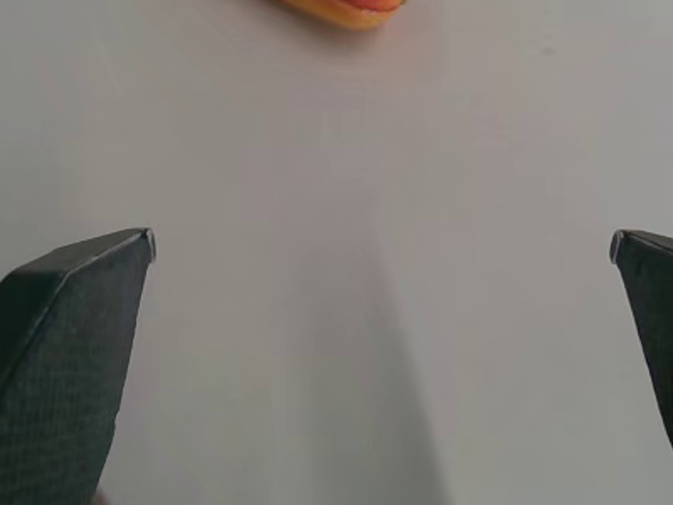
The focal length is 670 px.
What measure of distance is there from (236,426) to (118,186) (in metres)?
0.068

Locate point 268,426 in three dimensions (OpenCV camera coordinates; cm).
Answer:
(-1.4, 3.6, 14.4)

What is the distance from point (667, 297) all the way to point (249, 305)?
0.095m

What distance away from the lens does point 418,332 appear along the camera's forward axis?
164 millimetres

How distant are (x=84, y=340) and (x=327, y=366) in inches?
3.27

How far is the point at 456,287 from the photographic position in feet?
0.566

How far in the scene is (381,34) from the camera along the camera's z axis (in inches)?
8.82

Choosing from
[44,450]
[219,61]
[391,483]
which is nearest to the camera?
[44,450]

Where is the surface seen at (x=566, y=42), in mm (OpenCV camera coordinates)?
(87, -79, 246)

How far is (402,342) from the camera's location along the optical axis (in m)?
0.162

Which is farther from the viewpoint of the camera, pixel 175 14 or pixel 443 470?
pixel 175 14

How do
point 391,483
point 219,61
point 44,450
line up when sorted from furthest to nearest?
point 219,61 → point 391,483 → point 44,450

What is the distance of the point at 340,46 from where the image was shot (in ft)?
0.709

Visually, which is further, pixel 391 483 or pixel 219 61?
pixel 219 61

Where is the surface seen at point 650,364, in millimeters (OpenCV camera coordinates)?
(44, 16, 95)

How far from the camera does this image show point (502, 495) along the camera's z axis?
0.145 m

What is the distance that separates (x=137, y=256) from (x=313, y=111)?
0.110m

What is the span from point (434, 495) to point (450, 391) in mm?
24

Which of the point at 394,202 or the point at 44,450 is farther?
the point at 394,202

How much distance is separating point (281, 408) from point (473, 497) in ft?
0.145

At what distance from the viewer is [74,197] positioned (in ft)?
0.540

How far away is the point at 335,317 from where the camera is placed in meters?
0.162

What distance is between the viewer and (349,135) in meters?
0.195
